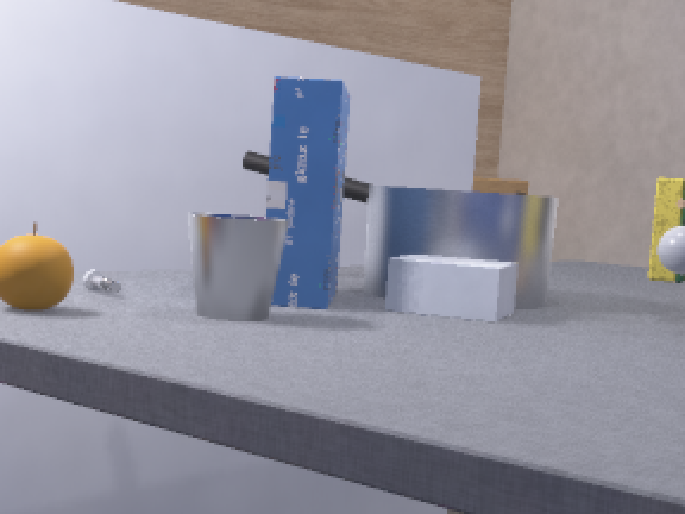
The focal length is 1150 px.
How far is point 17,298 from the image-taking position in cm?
85.9

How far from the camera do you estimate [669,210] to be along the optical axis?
112.4 centimetres

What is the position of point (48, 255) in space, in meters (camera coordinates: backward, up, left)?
(-0.862, 0.001, 0.224)

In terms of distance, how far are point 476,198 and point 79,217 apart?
25.10 inches

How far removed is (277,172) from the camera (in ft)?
3.387

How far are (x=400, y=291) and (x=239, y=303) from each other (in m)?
0.202

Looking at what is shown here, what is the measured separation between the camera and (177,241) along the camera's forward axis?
5.564ft

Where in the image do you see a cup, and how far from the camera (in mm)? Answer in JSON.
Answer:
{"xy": [236, 265], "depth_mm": 901}

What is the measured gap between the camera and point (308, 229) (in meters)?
1.034

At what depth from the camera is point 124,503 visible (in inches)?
65.38

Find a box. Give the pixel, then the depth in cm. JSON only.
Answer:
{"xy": [450, 286], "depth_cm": 104.4}

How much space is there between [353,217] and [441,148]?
29.6cm

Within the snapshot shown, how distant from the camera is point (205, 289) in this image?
913 millimetres

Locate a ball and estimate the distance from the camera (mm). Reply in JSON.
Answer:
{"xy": [683, 251], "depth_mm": 1022}

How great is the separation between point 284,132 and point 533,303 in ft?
1.089

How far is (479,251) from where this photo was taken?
1144mm

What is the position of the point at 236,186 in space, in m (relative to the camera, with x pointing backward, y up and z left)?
(-1.786, 0.110, 0.166)
